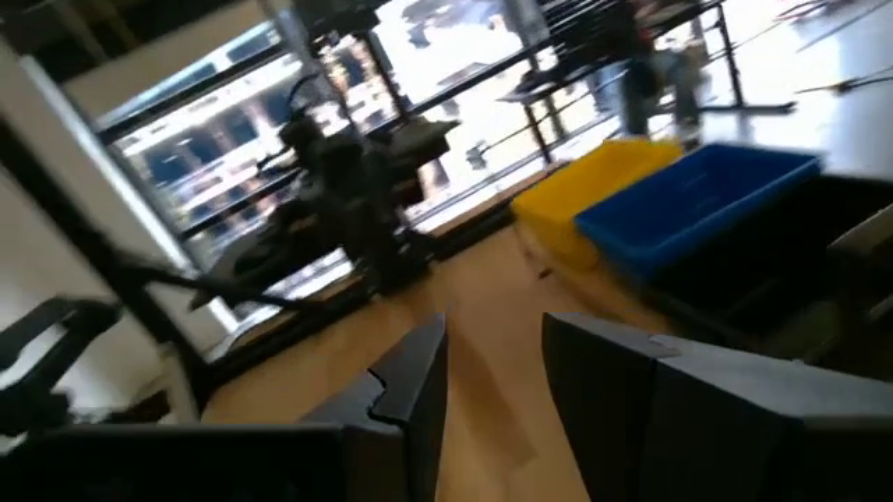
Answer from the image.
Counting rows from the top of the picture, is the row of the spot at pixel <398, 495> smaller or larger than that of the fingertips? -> larger
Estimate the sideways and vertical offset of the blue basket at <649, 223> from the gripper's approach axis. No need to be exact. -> right 0.17 m / down 0.07 m
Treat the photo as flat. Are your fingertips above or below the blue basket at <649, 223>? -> below
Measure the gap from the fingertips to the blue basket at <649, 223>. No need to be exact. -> 0.35 m
